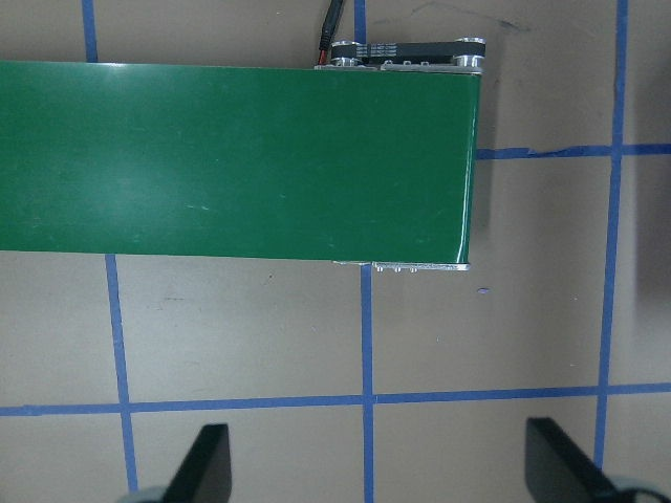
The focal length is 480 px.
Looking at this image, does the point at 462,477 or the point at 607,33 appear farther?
the point at 462,477

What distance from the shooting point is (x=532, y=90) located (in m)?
0.445

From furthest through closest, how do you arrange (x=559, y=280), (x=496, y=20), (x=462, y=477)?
1. (x=462, y=477)
2. (x=559, y=280)
3. (x=496, y=20)

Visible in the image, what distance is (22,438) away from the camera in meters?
0.489

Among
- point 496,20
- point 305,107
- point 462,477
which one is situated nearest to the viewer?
point 305,107

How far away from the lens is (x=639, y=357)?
0.486 m

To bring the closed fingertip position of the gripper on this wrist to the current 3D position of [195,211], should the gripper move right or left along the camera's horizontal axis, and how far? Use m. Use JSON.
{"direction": "left", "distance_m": 0.128}

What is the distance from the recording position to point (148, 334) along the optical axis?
1.556 ft

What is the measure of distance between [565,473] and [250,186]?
31.7 centimetres

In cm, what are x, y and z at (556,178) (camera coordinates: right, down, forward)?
(20.2, -6.6, 45.7)

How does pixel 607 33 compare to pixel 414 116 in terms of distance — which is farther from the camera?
pixel 607 33

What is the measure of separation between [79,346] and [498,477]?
446mm

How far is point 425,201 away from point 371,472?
0.964 feet

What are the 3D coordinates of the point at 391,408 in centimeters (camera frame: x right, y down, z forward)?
(5.0, 16.2, 49.1)

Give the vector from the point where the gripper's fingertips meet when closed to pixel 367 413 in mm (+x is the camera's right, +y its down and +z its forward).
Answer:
(15, 107, 331)

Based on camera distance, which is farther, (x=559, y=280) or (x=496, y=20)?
(x=559, y=280)

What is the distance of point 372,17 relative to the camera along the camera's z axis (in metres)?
0.433

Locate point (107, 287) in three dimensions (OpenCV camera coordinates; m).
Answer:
(-0.226, 0.038, 0.466)

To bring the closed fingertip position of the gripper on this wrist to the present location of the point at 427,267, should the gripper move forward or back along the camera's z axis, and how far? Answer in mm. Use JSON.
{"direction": "forward", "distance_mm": 235}

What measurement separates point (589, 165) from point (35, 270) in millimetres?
536

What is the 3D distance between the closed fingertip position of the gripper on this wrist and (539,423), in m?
0.051

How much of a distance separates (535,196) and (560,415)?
8.94 inches

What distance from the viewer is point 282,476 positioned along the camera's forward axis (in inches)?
19.71

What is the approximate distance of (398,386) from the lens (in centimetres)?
48.7

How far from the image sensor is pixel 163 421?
48.9 centimetres

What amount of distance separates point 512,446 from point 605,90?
362 mm

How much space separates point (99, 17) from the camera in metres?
0.429
